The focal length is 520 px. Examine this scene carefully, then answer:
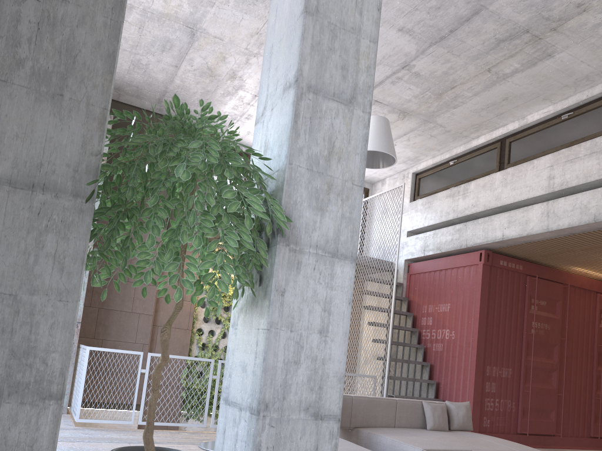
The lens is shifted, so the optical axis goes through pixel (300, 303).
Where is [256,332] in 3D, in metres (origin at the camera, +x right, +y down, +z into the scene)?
(-0.20, 0.13, 2.28)

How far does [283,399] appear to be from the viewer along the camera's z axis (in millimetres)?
2188

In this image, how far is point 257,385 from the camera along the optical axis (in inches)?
86.0

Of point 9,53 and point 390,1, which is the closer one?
point 9,53

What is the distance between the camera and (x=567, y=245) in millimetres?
7720

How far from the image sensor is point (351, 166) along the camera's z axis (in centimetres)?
240

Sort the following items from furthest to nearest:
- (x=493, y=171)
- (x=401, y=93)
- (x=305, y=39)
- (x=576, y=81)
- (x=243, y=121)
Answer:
(x=243, y=121), (x=493, y=171), (x=401, y=93), (x=576, y=81), (x=305, y=39)

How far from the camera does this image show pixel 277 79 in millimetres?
2517

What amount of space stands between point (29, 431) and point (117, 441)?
4.35m

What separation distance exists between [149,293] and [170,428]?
7.74 ft

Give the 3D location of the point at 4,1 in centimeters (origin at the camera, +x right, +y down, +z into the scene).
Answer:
(-103, -105, 178)

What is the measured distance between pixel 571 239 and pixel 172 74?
630cm

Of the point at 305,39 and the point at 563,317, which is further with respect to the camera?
the point at 563,317

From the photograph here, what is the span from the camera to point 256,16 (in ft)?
20.2

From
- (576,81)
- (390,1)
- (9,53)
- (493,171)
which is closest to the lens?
(9,53)

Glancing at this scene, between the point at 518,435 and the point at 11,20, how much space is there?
8.62m

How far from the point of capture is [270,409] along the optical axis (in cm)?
216

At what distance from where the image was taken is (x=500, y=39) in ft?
20.0

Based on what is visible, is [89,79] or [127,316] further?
[127,316]

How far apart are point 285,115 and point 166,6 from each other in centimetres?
489

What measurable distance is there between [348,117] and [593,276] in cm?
891

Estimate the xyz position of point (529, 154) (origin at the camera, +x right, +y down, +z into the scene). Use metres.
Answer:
(3.42, -2.23, 7.73)

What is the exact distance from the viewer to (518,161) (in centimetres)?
785
